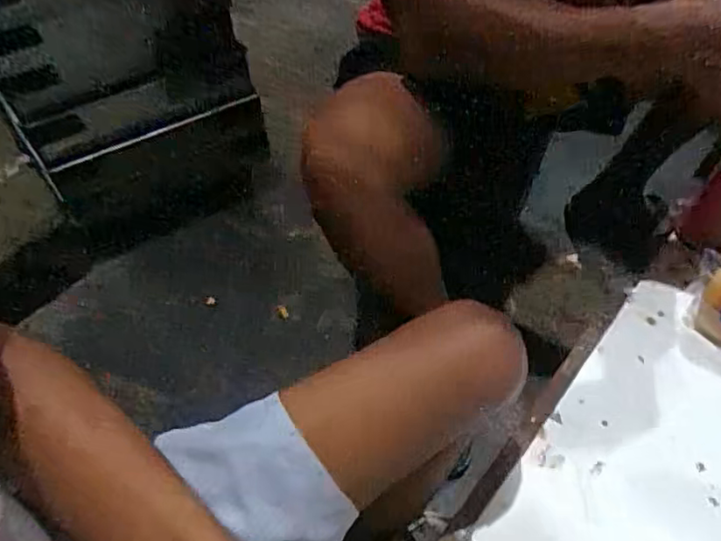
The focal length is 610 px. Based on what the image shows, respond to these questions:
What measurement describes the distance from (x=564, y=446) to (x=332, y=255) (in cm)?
32.6

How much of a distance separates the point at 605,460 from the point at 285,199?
430 millimetres

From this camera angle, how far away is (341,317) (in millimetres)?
737

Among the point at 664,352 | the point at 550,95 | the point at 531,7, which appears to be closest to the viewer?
the point at 531,7

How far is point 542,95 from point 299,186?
259mm

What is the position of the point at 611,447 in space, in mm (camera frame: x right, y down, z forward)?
(259, 183, 602)

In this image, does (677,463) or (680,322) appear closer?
(677,463)

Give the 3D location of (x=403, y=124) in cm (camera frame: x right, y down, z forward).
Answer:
(4.3, -13.9, 60.3)

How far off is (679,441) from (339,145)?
46.3 cm

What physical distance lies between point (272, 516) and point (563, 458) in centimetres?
30.9

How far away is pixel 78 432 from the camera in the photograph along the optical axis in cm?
38.1

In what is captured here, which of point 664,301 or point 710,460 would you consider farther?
point 664,301

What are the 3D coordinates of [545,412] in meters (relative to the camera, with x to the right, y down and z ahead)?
(0.194, 0.149, 0.618)

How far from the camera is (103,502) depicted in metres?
0.356

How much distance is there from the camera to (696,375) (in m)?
0.644

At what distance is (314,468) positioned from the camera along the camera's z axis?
432 millimetres

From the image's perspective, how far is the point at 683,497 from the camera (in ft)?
1.856

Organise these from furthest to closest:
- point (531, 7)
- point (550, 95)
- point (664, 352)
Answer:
point (664, 352) → point (550, 95) → point (531, 7)

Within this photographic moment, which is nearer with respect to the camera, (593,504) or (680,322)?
(593,504)

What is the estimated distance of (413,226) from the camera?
687mm

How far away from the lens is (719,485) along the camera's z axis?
57.0 centimetres

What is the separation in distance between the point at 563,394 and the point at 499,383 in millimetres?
219

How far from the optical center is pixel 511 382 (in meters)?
0.450
